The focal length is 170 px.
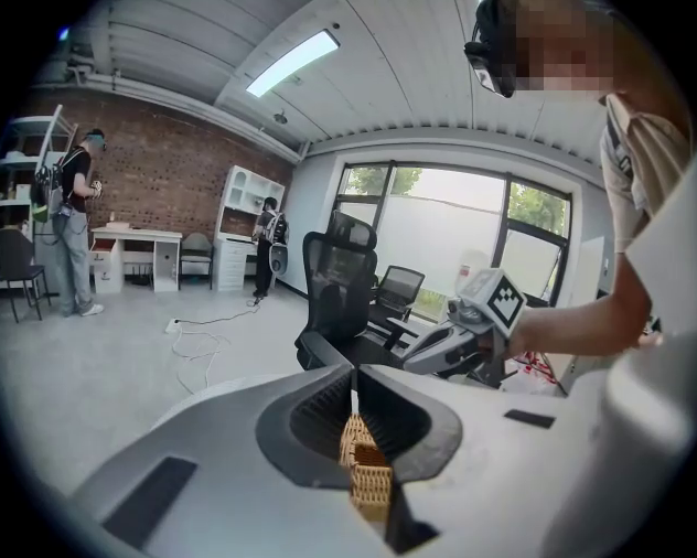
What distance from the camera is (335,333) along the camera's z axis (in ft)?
2.999

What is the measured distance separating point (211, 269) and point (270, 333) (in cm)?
158.7

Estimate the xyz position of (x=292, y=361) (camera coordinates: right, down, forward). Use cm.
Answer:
(-48.1, 70.7, 130.4)

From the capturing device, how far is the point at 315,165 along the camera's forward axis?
2775mm

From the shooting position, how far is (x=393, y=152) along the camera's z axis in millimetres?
2056

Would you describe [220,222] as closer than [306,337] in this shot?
No

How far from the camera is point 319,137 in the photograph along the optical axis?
8.045 ft

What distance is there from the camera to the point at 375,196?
252.7 centimetres

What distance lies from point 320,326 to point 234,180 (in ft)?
9.017

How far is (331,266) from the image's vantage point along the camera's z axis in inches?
33.69

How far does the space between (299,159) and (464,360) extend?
3622 millimetres

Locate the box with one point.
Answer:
(366, 467)

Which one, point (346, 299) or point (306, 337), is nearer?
point (306, 337)

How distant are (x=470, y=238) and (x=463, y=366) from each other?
7.589 ft

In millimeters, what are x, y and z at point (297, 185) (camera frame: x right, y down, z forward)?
(-1039, -1886, 3026)

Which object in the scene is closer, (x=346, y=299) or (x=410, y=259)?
(x=346, y=299)

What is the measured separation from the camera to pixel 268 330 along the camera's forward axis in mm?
1635

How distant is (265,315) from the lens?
1.897m
